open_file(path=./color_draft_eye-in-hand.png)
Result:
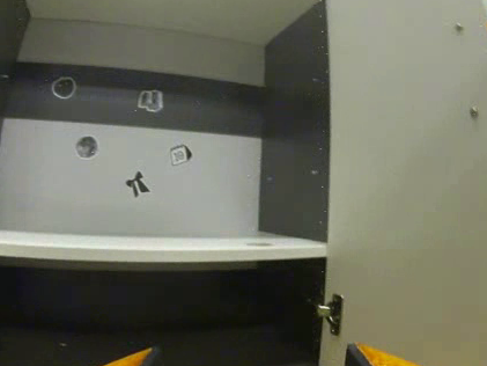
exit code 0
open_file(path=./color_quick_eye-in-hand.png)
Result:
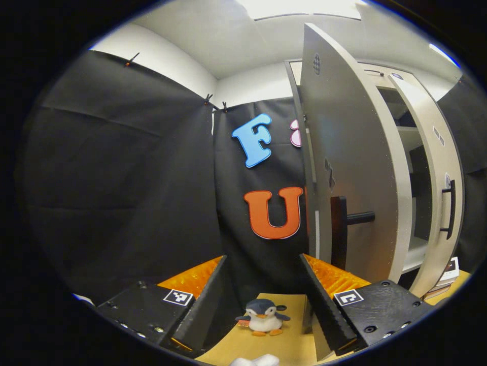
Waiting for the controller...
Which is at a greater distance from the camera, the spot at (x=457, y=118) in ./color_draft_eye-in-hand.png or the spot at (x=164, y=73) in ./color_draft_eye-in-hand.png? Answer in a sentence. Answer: From the camera's viewpoint, the farther of the spot at (x=457, y=118) in ./color_draft_eye-in-hand.png and the spot at (x=164, y=73) in ./color_draft_eye-in-hand.png is the spot at (x=164, y=73) in ./color_draft_eye-in-hand.png.
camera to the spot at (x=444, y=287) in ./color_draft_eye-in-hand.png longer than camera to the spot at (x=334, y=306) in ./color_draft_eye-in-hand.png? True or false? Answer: False.
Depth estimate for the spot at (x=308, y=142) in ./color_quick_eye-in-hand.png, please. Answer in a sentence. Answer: In camera coordinates, the spot at (x=308, y=142) in ./color_quick_eye-in-hand.png has a depth of 31.5 cm.
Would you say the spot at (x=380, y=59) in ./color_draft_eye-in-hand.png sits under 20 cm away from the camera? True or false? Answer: False.
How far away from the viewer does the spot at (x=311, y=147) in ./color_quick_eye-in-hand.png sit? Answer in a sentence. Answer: Seen from the camera, the spot at (x=311, y=147) in ./color_quick_eye-in-hand.png lies at a depth of 31.5 cm.
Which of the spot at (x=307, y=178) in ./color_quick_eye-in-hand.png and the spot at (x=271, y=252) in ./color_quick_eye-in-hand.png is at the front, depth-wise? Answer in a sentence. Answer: From the camera's viewpoint, the closer of the spot at (x=307, y=178) in ./color_quick_eye-in-hand.png and the spot at (x=271, y=252) in ./color_quick_eye-in-hand.png is the spot at (x=307, y=178) in ./color_quick_eye-in-hand.png.
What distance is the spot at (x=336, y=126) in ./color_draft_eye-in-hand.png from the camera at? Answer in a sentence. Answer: The depth at the spot at (x=336, y=126) in ./color_draft_eye-in-hand.png is 45.6 cm.
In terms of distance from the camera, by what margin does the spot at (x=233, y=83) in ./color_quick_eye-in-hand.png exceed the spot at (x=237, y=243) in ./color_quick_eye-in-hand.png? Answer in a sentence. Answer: Depth-wise, the spot at (x=233, y=83) in ./color_quick_eye-in-hand.png exceeds the spot at (x=237, y=243) in ./color_quick_eye-in-hand.png by 55.2 cm.
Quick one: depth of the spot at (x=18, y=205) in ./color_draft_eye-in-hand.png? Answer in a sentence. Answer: The depth of the spot at (x=18, y=205) in ./color_draft_eye-in-hand.png is 52.3 cm.
